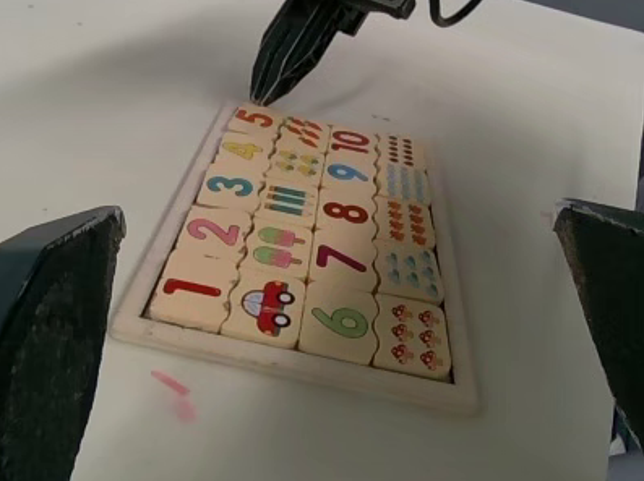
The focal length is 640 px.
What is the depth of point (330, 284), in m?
0.255
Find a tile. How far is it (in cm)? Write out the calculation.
Position in the image: (336, 316)
Opposite edges: (303, 317), (372, 330)
Apparent span = √((372 - 303)² + (330 - 317)²) = 70 px
True span ≈ 2.6 cm
Distance from the camera = focal length · true span / apparent span = 640 · 2.6 / 70 = 23.8 cm
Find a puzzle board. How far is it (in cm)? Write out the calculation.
Position in the image: (300, 263)
Opposite edges: (164, 217), (456, 279)
Apparent span = √((456 - 164)² + (279 - 217)²) = 299 px
True span ≈ 12.8 cm
Distance from the camera = focal length · true span / apparent span = 640 · 12.8 / 299 = 27.4 cm
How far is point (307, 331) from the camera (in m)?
0.231
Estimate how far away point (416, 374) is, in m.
0.224
